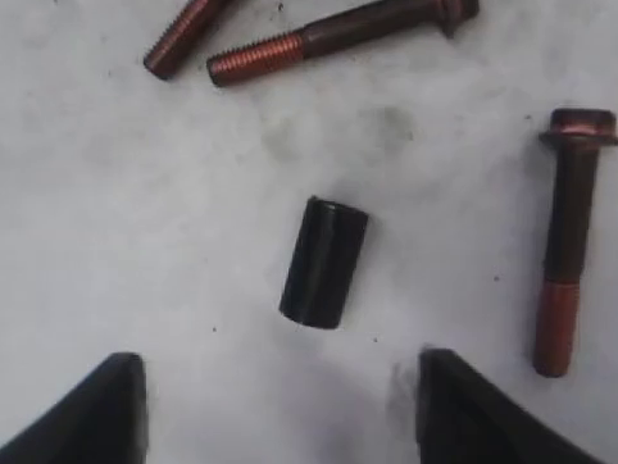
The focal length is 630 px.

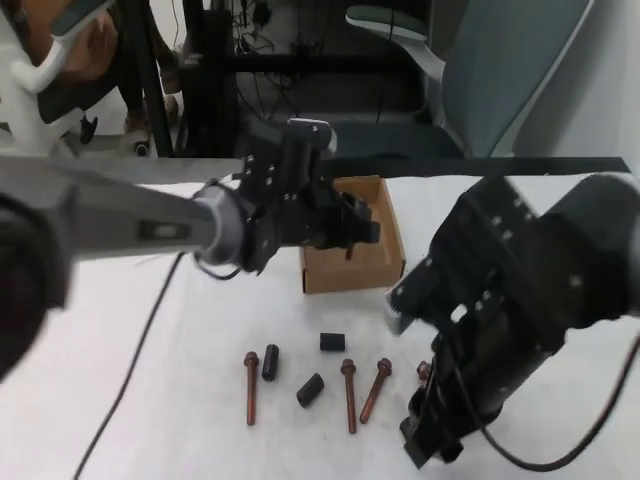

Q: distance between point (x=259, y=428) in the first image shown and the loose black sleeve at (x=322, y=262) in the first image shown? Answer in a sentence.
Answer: The Euclidean distance from point (x=259, y=428) in the first image shown to the loose black sleeve at (x=322, y=262) in the first image shown measures 6 cm.
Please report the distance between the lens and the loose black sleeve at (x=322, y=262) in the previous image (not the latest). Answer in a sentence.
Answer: The distance between the lens and the loose black sleeve at (x=322, y=262) in the previous image (not the latest) is 17 cm.
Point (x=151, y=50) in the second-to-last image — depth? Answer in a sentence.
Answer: From the lens, point (x=151, y=50) in the second-to-last image is about 18 cm away.
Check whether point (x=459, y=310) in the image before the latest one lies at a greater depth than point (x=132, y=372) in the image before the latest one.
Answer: Yes.
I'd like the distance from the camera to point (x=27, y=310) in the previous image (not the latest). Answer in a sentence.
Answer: In camera coordinates, point (x=27, y=310) in the previous image (not the latest) has a depth of 19 cm.
